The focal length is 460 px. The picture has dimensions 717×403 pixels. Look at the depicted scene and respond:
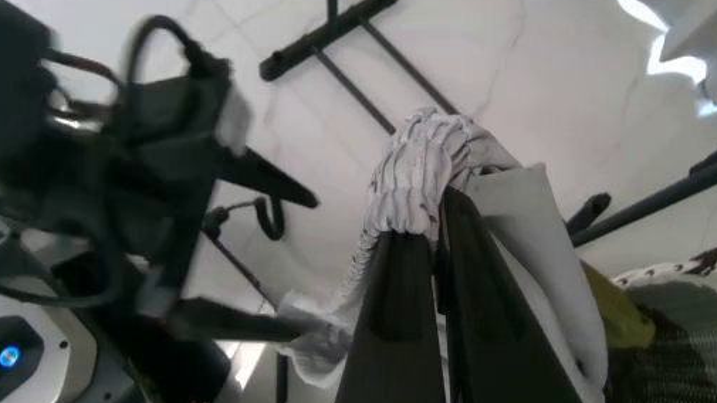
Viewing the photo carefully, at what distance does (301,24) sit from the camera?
1121mm

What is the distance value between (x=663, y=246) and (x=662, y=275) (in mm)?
573

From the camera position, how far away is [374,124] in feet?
3.44

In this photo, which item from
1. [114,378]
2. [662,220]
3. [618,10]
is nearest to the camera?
[114,378]

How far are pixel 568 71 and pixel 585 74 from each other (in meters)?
0.04

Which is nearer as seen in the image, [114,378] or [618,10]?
[114,378]

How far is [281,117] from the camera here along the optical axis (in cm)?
104.1

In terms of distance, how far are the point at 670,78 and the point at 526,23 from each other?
401 mm

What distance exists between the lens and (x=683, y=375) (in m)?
0.79

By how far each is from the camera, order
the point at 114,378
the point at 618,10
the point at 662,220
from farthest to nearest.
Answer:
1. the point at 618,10
2. the point at 662,220
3. the point at 114,378

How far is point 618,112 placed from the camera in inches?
42.67

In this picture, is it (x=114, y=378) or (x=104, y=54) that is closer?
(x=114, y=378)

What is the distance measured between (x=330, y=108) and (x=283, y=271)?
0.39m

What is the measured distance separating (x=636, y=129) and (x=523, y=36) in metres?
0.37

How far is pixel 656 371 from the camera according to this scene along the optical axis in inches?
32.40

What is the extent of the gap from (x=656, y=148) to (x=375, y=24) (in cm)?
75.1

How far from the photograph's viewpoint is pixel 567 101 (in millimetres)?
1088

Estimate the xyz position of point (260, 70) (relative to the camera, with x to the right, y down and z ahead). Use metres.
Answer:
(-0.221, -0.300, 1.063)

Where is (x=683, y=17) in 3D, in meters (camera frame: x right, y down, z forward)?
(0.793, -0.450, 1.055)

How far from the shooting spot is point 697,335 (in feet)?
2.45

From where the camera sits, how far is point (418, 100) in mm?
1073

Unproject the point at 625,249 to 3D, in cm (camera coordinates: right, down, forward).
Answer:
(59.8, 10.6, 97.6)

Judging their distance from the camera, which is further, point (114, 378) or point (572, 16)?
point (572, 16)
